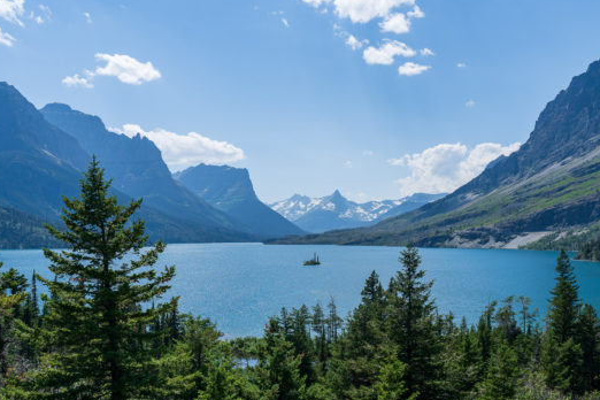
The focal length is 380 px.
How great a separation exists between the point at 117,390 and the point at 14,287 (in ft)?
61.2

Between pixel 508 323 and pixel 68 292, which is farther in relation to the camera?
pixel 508 323

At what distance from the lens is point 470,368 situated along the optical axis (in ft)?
90.8

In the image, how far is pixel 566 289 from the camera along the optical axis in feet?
149

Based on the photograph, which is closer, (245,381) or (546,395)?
(245,381)

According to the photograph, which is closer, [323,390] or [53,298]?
[53,298]

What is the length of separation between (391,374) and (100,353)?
1267cm

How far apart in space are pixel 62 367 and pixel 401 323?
18.5 metres

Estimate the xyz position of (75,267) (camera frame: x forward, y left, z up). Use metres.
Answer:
(16.13, 9.40, -2.91)

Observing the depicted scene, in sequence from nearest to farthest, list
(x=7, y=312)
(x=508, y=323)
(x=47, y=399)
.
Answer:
(x=47, y=399)
(x=7, y=312)
(x=508, y=323)

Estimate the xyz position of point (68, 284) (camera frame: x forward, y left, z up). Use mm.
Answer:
(16440, 9889, -3710)

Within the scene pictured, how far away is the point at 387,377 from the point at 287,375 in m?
5.98

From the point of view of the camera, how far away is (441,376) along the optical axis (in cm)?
2270

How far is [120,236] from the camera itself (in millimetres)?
16510

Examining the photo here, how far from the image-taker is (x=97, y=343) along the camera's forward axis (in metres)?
16.2

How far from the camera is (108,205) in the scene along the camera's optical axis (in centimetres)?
1675

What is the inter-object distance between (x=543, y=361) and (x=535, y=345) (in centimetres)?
2150

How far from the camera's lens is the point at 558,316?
150ft

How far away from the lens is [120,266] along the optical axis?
17.6m

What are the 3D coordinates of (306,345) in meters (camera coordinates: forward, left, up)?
(55.51, -1.11, -22.06)

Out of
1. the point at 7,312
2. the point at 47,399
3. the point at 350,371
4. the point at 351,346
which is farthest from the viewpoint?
the point at 351,346

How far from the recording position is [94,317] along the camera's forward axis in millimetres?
15660

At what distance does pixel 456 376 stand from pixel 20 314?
78.9 meters
